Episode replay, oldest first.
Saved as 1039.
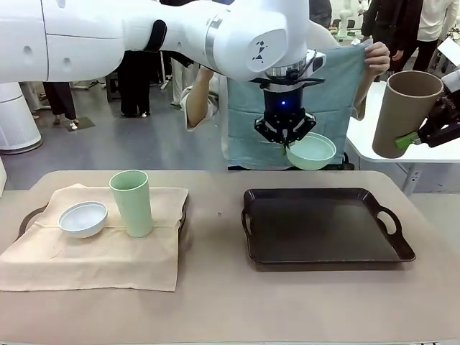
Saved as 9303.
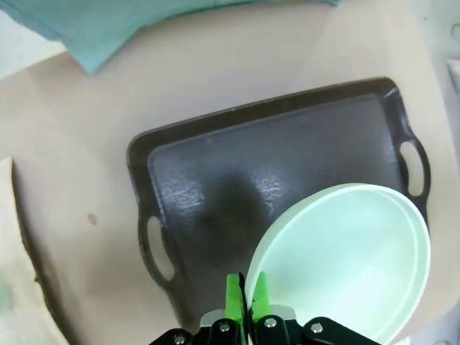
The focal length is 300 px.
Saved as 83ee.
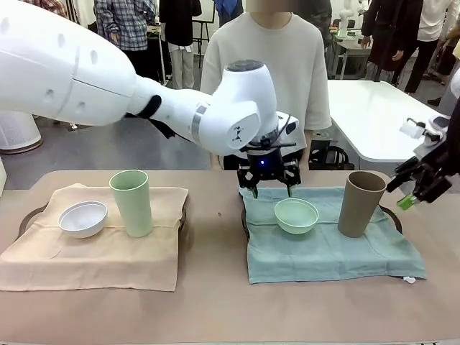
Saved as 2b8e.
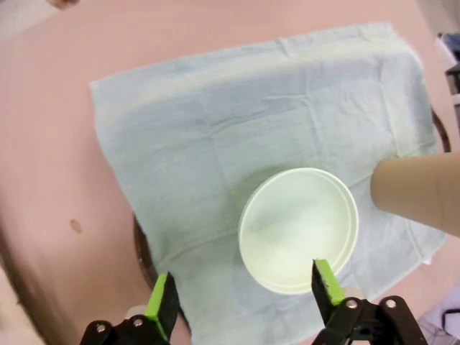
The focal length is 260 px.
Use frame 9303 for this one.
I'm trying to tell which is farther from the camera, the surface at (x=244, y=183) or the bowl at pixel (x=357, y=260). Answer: The surface at (x=244, y=183) is further away.
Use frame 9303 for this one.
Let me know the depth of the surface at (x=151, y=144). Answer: I'd say 0.364 metres.
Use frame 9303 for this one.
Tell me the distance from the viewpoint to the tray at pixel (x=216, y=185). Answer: Around 0.377 metres.
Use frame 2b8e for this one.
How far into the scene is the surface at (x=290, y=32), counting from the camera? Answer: That's 0.265 metres.
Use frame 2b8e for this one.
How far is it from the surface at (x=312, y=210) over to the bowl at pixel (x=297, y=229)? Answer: I get 0.024 metres.
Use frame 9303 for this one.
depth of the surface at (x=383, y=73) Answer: The surface at (x=383, y=73) sits about 0.450 metres away.
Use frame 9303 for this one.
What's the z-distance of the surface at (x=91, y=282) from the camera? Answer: It's roughly 0.352 metres from the lens.
